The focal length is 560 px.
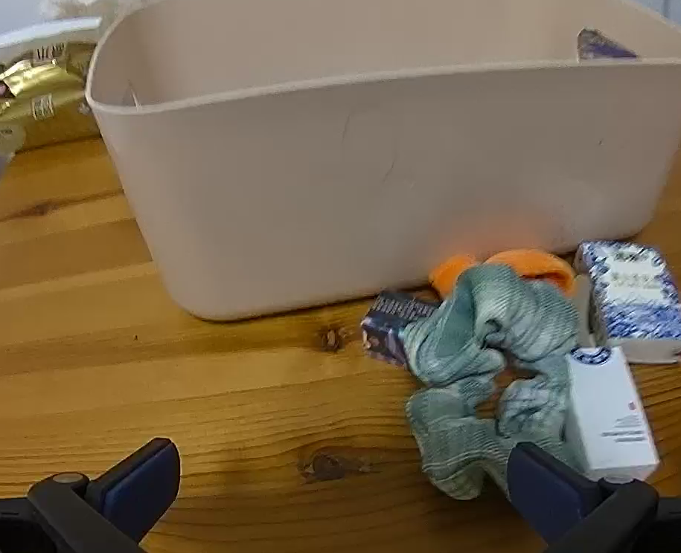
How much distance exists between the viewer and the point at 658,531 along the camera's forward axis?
0.268 feet

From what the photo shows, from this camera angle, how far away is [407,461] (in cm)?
20.9

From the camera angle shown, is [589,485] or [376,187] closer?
[589,485]

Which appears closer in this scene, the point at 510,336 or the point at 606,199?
the point at 510,336

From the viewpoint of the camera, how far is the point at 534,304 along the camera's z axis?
19.8 cm

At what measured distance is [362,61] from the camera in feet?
1.25

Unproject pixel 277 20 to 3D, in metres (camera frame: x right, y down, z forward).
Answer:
(-0.043, -0.175, 0.349)

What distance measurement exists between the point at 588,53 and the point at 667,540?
1.135ft

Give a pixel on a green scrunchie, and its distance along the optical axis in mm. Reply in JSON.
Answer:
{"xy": [483, 372], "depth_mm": 195}

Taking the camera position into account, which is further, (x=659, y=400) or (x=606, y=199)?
(x=606, y=199)

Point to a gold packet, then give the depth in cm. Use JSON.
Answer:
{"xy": [36, 108], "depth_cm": 41.3}

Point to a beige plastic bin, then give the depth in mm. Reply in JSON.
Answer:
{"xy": [390, 142], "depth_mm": 200}

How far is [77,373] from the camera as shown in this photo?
0.25 metres

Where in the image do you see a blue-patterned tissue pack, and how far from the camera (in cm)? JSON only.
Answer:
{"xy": [639, 302], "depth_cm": 23.1}

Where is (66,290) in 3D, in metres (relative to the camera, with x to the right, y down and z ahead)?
(-0.160, 0.006, 0.297)

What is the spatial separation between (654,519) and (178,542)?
0.17 metres

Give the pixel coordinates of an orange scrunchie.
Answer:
(531, 268)

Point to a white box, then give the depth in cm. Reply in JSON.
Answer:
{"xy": [613, 413], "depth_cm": 19.9}

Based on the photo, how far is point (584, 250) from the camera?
0.26m

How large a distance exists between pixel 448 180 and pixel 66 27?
35.9cm

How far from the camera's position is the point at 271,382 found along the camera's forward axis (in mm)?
242

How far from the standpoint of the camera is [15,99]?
0.41m

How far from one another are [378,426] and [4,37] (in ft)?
1.47
